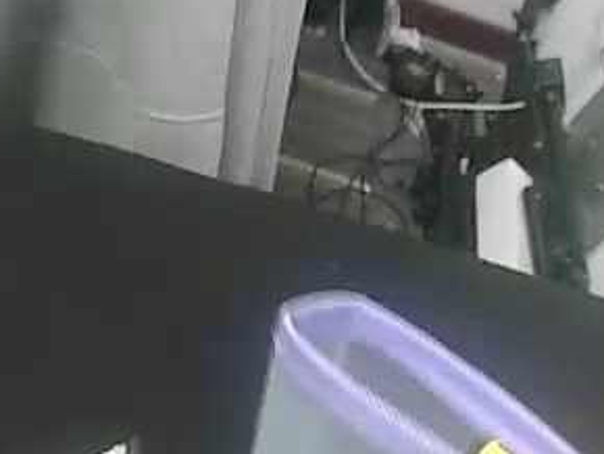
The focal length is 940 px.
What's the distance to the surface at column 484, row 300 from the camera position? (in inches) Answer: approximately 21.8 in
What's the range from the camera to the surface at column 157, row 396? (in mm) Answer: approximately 447 mm
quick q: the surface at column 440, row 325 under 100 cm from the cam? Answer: yep
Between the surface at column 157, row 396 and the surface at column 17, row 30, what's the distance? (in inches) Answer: approximately 11.3 in
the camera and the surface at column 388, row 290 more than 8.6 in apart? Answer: yep
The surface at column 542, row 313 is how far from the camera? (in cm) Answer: approximately 56.2 cm
